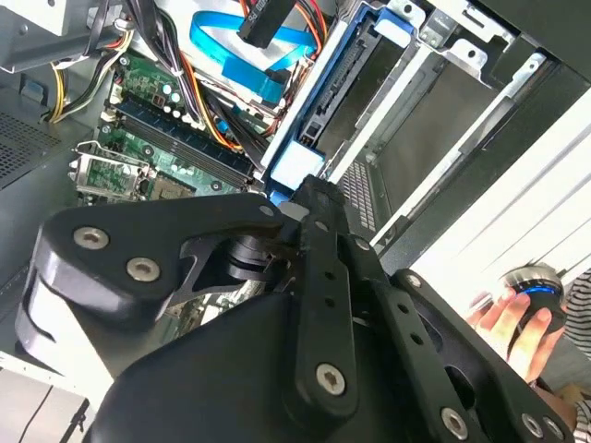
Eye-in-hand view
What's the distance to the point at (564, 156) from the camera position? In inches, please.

Around 13.6 in.

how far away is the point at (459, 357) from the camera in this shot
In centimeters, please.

10.5 cm.

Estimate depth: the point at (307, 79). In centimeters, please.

The camera is 18.9 cm from the point at (307, 79).

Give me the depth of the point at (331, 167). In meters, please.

The depth is 0.207 m.

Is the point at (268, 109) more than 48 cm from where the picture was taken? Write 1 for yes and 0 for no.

0

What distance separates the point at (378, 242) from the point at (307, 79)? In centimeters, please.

~9.9 cm

